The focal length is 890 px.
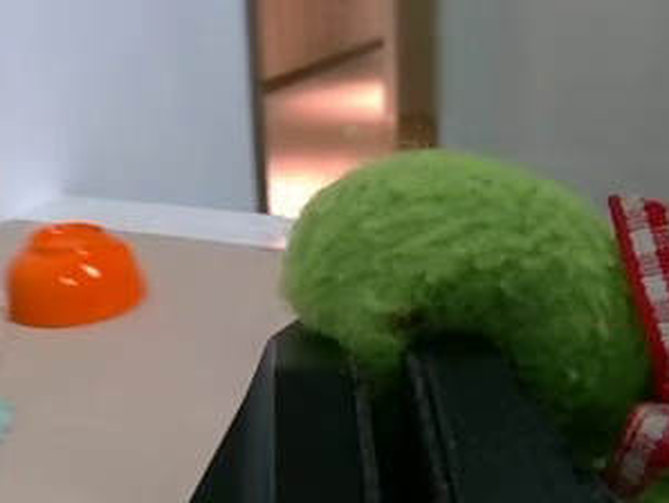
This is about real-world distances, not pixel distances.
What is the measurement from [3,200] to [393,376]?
0.816m

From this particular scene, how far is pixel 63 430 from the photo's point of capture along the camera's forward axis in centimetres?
48.1

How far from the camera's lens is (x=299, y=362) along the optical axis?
8.0 centimetres

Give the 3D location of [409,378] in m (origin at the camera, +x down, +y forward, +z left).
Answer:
(0.011, 0.079, -0.007)

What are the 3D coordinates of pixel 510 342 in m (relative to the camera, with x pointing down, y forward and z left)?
(0.009, 0.086, -0.017)

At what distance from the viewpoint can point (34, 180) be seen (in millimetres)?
870

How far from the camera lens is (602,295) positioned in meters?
0.090

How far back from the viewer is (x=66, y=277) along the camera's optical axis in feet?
2.020

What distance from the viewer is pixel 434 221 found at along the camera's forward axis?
0.287ft

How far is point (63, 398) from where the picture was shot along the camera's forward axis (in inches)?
20.35

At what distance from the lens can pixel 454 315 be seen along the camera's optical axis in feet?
0.278

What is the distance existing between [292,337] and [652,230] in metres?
0.041

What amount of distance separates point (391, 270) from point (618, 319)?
0.025 metres

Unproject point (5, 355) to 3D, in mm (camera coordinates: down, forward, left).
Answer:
(69, 572, 218)

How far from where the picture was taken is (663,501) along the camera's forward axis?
0.094 m
